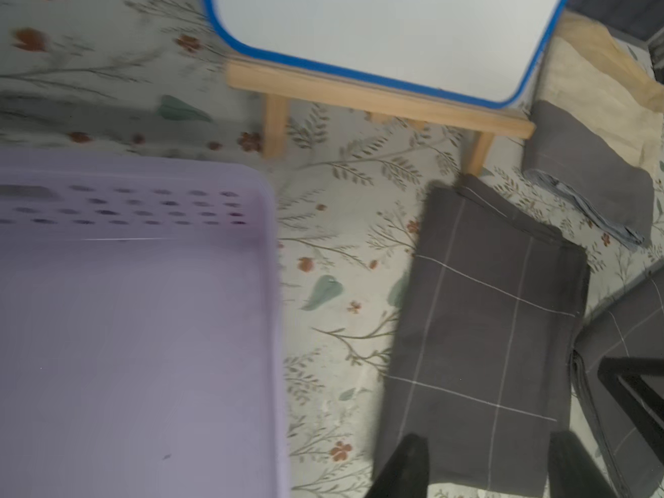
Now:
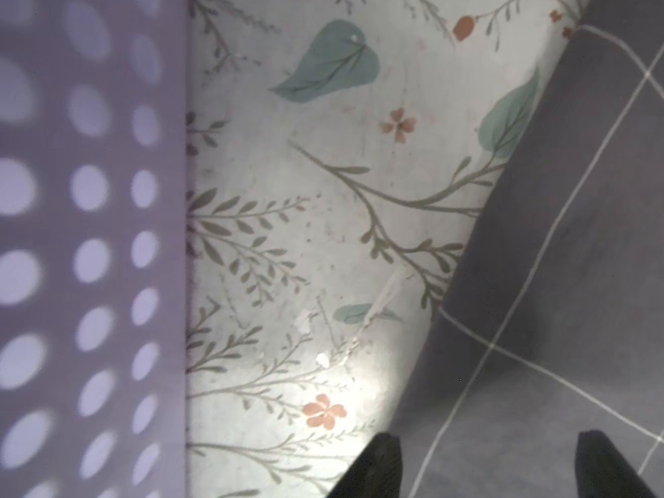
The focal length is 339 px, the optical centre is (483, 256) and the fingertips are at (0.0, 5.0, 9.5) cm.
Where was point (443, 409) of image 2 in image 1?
[399, 421]
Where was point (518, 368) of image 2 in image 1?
[427, 391]
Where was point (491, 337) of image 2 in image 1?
[413, 379]
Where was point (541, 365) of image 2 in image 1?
[436, 386]
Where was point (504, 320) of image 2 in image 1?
[416, 370]
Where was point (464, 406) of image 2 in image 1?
[408, 416]
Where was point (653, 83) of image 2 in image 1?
[448, 267]
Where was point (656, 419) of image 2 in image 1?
[493, 397]
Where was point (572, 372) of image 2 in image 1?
[450, 386]
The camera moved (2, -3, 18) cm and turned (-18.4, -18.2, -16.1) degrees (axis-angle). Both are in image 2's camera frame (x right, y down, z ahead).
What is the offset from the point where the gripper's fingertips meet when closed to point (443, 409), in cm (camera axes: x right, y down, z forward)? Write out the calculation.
In image 1: (399, 421)
Lens distortion: small, but non-square pixels can throw off triangulation
Depth: about 11.9 cm
Right of the camera: about -1.4 cm
Down from the camera: about 5.0 cm
From the fingertips = (right, down, depth) - fingertips = (-1.4, 5.0, 11.9) - (0.0, 5.0, 9.5) = (-1.4, 0.0, 2.4) cm
If I closed now, would that point be between the fingertips? no
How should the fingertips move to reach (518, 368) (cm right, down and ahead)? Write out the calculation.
In image 1: (427, 391)
Lens distortion: small, but non-square pixels can throw off triangulation
Depth: about 12.2 cm
Right of the camera: about 1.3 cm
Down from the camera: about 3.8 cm
From the fingertips = (right, down, depth) - fingertips = (1.3, 3.8, 12.2) - (0.0, 5.0, 9.5) = (1.3, -1.2, 2.7) cm
If I closed now, would that point be between the fingertips? no
